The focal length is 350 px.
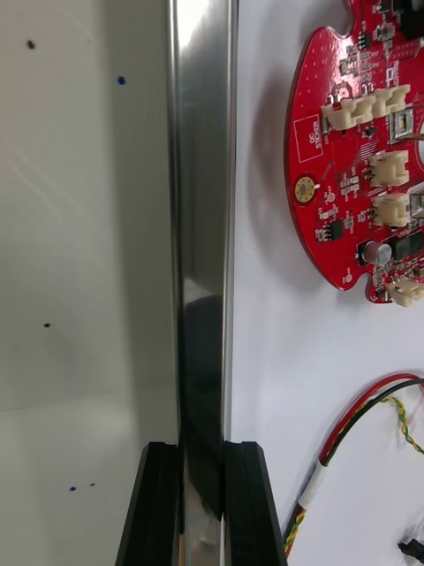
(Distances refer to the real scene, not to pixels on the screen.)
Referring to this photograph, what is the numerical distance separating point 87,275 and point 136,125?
47 mm

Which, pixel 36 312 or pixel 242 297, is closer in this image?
pixel 36 312

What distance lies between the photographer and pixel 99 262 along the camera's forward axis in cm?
10.8

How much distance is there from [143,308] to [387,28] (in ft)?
0.393

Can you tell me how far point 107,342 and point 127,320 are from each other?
0.034ft

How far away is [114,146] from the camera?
3.89 inches

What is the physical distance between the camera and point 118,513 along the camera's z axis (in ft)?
0.473

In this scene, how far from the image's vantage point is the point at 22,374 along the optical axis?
112 mm

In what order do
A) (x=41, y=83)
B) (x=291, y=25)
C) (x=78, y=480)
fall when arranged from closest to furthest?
(x=41, y=83)
(x=291, y=25)
(x=78, y=480)

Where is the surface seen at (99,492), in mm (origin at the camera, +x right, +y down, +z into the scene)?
(-42, 84, 138)

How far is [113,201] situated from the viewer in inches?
4.09

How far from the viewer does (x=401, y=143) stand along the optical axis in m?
0.127

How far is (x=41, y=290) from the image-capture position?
0.347 feet

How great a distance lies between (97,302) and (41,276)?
0.060 ft

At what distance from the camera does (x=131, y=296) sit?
0.378 ft

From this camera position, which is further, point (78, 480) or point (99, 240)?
point (78, 480)

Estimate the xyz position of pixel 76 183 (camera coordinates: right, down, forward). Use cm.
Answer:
(-3.6, -2.8, 9.9)
